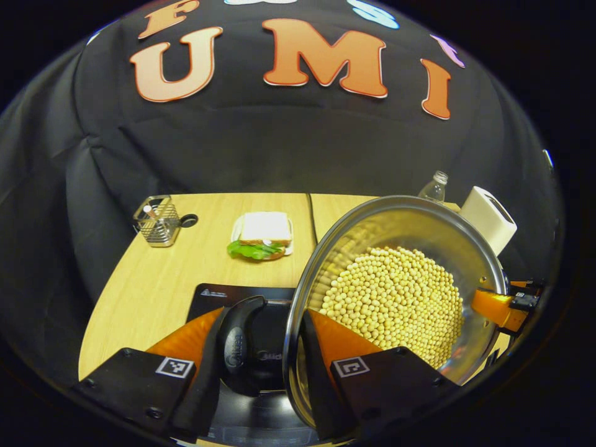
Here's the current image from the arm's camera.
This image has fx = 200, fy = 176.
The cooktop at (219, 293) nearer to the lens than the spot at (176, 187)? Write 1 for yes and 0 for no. 1
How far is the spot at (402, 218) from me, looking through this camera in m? 0.207
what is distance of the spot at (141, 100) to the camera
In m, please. 0.346
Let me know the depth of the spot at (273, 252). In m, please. 0.368
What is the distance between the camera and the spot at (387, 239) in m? 0.223
